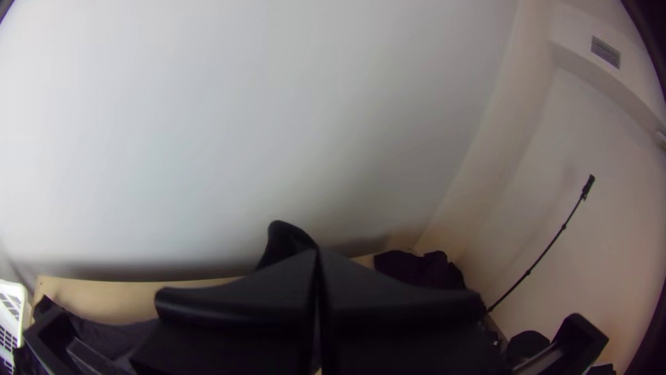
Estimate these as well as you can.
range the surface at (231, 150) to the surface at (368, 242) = 0.611 metres.
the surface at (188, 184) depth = 0.462 metres.
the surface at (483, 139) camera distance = 0.853 metres.
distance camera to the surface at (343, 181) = 0.638 metres.
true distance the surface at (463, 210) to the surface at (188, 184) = 1.226 metres.
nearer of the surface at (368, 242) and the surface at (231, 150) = The surface at (231, 150).
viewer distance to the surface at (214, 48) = 0.336 metres.
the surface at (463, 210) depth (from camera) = 1.086 metres.
